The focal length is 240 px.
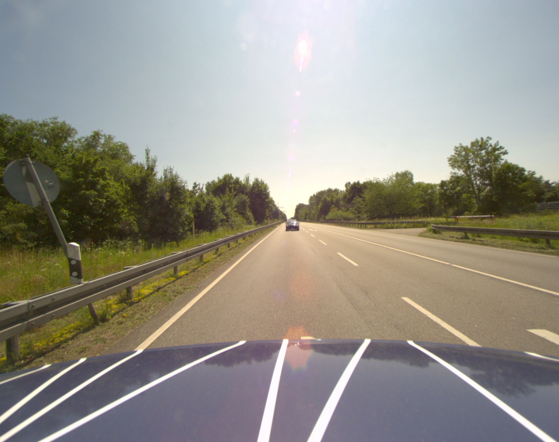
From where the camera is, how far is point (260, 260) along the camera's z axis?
31.5 feet

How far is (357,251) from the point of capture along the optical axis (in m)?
11.4

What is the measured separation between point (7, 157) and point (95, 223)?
12.3 m

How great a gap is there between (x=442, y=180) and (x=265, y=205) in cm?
3884

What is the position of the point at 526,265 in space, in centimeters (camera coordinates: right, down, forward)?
(763, 138, 727)

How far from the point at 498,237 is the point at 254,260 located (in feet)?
35.9

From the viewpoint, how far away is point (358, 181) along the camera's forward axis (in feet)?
241

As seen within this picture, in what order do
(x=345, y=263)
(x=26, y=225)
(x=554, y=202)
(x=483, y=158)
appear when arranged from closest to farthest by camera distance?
(x=345, y=263)
(x=26, y=225)
(x=483, y=158)
(x=554, y=202)

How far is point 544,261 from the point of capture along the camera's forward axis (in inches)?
307

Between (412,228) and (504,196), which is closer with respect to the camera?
(412,228)

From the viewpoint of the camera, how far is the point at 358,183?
2883 inches

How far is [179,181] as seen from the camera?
17991 mm

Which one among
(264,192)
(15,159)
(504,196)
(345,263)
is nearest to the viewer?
(345,263)

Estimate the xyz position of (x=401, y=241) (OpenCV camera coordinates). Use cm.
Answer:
(765, 130, 1493)

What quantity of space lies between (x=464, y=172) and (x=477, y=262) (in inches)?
1764

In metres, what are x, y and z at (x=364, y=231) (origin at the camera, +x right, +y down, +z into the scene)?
(9.31, 1.11, 26.15)

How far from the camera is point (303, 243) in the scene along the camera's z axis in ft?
51.3

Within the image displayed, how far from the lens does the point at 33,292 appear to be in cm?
553

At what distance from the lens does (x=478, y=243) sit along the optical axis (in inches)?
461

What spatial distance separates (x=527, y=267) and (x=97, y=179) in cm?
2248

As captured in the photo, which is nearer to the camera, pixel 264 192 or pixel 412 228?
pixel 412 228

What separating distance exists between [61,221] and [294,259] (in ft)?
47.0

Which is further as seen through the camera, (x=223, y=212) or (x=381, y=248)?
(x=223, y=212)
